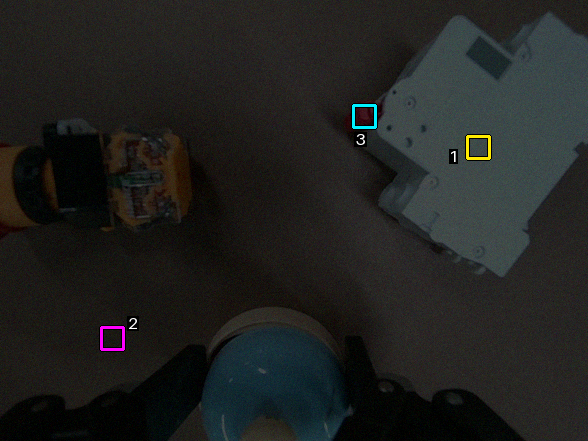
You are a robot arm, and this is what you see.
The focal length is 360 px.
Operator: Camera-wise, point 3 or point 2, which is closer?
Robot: Point 3
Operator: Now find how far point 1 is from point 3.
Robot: Around 0.038 metres
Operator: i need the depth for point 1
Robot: Around 0.114 metres
